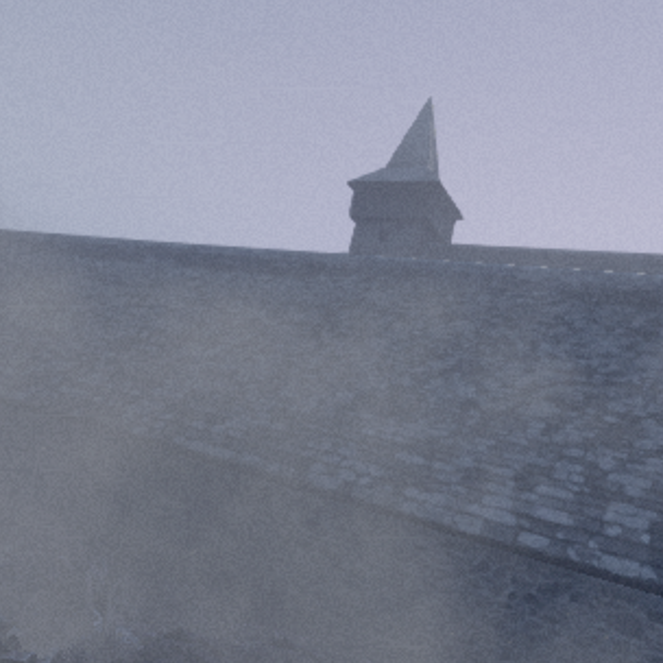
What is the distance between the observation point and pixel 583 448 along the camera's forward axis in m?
13.3

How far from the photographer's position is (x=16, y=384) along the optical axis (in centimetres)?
1765

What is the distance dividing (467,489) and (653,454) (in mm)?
3156

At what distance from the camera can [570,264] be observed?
102 feet

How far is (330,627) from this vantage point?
495 inches

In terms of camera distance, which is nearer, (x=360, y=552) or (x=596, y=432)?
(x=360, y=552)

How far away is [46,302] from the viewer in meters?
22.1

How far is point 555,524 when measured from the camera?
11808mm

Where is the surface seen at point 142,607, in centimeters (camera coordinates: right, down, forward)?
(-335, 491, 1155)

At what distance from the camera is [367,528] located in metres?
12.7

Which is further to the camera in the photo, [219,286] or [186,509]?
[219,286]

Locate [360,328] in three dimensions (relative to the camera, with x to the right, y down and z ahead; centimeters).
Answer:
(61, 1, 1789)

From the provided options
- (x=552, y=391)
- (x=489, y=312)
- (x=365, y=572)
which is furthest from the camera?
(x=489, y=312)

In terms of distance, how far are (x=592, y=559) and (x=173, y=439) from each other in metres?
8.33

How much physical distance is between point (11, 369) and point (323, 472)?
403 inches

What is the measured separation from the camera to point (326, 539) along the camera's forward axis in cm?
1298

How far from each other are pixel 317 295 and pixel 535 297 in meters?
5.56

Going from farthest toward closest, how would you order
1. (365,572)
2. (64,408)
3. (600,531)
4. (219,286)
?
(219,286)
(64,408)
(365,572)
(600,531)

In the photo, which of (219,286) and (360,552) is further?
(219,286)

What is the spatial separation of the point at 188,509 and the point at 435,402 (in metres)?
5.63

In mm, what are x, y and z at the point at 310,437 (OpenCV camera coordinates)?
(-499, 2240, 14379)

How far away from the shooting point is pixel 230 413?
50.6 feet

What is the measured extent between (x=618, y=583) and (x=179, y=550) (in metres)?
8.20
